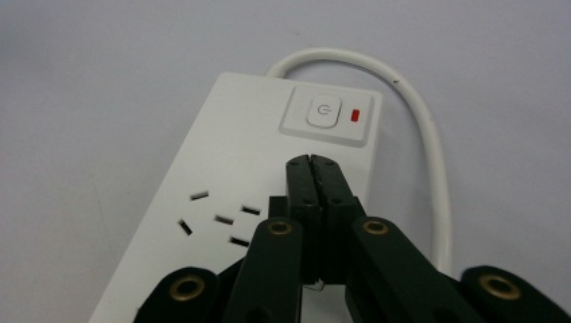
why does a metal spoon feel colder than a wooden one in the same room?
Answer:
metal conducts heat away from your hand faster than wood does, so it feels colder even at the same temperature.
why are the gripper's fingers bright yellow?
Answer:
they aren't yellow, the gripper's fingers are black or very dark.
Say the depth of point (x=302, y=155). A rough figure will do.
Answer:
122 millimeters
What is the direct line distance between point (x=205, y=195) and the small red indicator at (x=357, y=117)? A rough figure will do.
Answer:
72 millimeters
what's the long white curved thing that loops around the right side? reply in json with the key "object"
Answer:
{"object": "power cord"}
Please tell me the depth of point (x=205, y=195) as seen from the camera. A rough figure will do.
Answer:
120 millimeters
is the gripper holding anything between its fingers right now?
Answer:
no, the gripper's fingers look closed together with nothing held between them.
